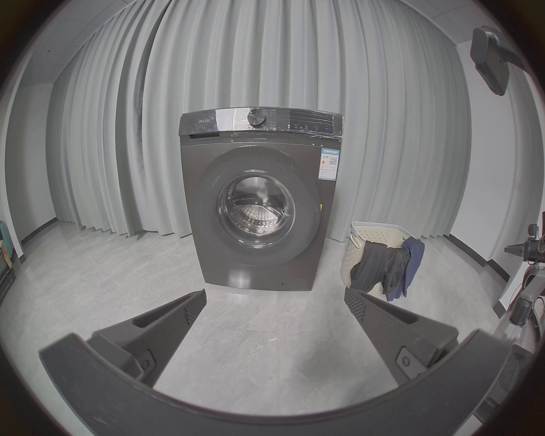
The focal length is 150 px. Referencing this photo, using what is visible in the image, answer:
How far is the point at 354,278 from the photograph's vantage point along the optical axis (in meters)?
0.602

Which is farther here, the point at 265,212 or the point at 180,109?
the point at 180,109

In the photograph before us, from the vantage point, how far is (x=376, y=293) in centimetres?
68.5

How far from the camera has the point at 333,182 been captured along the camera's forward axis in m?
0.507

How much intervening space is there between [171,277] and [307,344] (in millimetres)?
829

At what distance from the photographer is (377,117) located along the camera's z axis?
0.826m

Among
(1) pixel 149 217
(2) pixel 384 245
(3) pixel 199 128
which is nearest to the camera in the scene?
(3) pixel 199 128

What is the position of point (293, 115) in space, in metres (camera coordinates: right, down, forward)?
(0.068, -0.332, 0.421)

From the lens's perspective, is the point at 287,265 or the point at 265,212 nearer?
the point at 265,212

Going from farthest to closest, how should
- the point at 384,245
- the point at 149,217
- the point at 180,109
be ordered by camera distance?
the point at 149,217 → the point at 180,109 → the point at 384,245

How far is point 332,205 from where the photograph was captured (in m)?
1.159

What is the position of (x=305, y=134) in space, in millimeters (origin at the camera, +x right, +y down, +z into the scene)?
(108, -273, 437)

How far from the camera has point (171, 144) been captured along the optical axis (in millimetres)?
891

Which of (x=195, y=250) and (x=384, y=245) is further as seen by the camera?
(x=195, y=250)

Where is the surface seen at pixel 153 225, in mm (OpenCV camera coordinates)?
(-1117, 71, 1158)

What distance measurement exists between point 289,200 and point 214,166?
0.935 feet

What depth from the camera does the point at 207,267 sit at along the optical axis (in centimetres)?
68.9

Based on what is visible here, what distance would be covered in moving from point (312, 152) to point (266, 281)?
2.017 feet

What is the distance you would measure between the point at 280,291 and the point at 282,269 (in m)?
0.174

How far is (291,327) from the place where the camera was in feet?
1.845

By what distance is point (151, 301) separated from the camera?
1.907ft

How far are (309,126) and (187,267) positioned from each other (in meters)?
1.024

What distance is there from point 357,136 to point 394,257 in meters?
0.837
